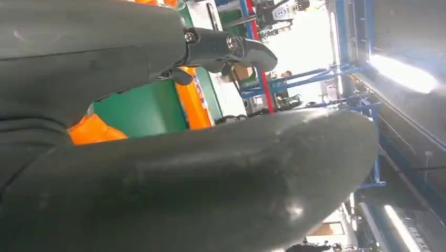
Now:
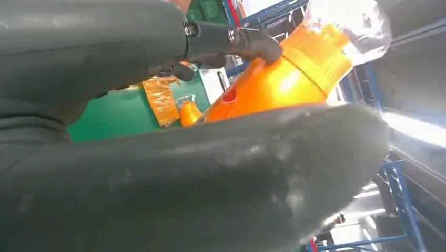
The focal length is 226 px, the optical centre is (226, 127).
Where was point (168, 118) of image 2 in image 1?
hidden
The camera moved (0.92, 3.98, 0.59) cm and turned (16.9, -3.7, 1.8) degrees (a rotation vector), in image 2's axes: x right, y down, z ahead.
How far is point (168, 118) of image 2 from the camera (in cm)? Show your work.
Match in image 1: hidden, so can't triangulate
Depth ≈ 57.4 cm
